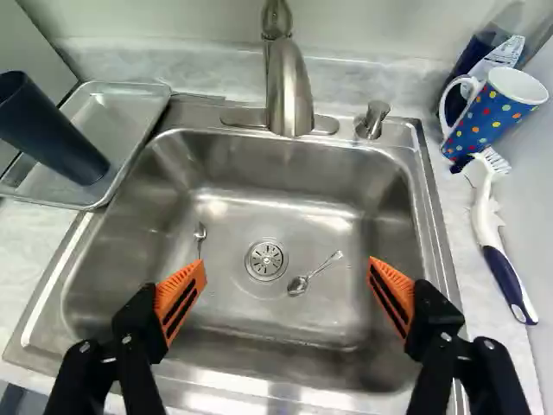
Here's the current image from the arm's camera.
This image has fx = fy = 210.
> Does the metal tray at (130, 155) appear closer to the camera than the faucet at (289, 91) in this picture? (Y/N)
N
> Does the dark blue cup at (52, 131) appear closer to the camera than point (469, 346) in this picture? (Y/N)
N
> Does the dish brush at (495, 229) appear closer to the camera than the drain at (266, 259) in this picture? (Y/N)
Y
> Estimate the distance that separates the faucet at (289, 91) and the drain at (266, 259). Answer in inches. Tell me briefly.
From the faucet at (289, 91) to the drain at (266, 259) it is 16.0 inches.
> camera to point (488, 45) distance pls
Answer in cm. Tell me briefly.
Measured from the camera, point (488, 45) is 29.7 centimetres away.
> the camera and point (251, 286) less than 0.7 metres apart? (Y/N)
Y
